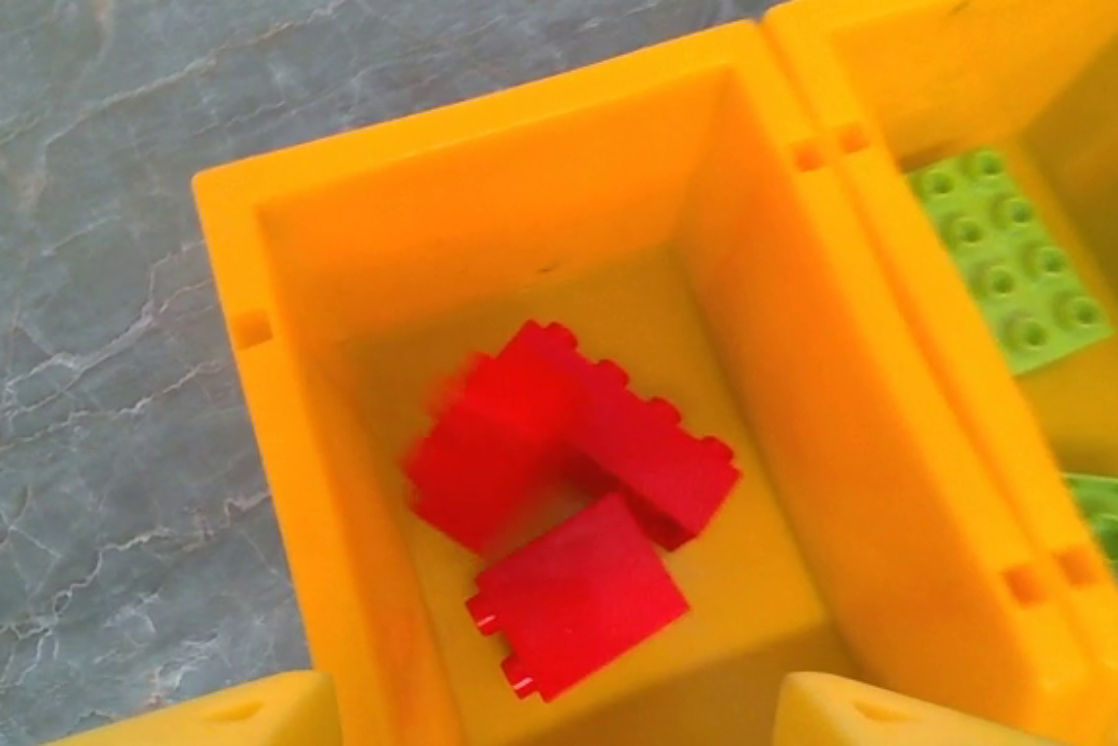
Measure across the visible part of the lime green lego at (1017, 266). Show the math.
Actual size ~ 6.2 cm
Edge pixels: (958, 157), (1065, 355)
Size in pixels = sqrt((1065 - 958)**2 + (355 - 157)**2) = 225 px
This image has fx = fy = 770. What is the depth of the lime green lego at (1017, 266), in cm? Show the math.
Distance = focal length * actual size / size in pixels = 770 * 6.2 / 225 = 21.2 cm
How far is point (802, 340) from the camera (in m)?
0.165
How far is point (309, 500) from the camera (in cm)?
13.0
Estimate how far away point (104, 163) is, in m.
0.235
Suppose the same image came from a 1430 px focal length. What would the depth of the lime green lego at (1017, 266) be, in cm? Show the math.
Distance = focal length * actual size / size in pixels = 1430 * 6.2 / 225 = 39.4 cm
